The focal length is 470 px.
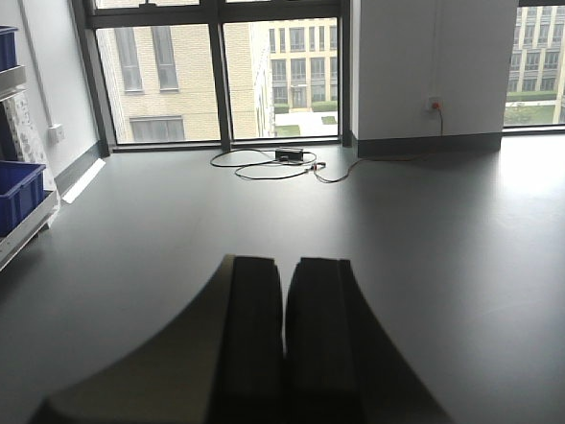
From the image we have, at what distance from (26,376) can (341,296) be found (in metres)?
1.580

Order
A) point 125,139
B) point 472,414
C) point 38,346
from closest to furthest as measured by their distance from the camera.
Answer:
1. point 472,414
2. point 38,346
3. point 125,139

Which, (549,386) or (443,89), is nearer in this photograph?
(549,386)

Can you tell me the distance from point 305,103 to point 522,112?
139.4 centimetres

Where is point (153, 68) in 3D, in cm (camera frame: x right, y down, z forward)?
(-81.9, -91.5, 296.2)

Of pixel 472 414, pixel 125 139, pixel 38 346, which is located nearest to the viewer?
pixel 472 414

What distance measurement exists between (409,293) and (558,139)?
1.965m

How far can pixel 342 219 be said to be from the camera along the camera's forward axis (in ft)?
7.114

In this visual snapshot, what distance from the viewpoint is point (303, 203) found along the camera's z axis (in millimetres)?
2333

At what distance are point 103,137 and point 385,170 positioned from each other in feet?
5.880

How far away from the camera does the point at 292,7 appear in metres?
2.823

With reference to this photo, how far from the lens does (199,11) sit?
2.820m

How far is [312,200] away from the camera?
7.751ft

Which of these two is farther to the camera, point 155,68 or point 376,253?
point 155,68

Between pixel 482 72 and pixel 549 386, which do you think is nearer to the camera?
pixel 549 386

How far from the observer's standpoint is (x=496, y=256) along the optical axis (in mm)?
1844

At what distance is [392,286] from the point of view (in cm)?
170.9

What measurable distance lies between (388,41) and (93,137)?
1.881m

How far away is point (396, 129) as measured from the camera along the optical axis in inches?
110.54

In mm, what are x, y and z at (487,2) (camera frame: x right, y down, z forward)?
(1108, -1134, 2538)

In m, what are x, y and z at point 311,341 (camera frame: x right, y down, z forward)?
(0.005, 0.023, 0.086)

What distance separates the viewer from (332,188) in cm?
248.8

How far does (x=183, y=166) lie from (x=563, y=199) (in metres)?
2.022
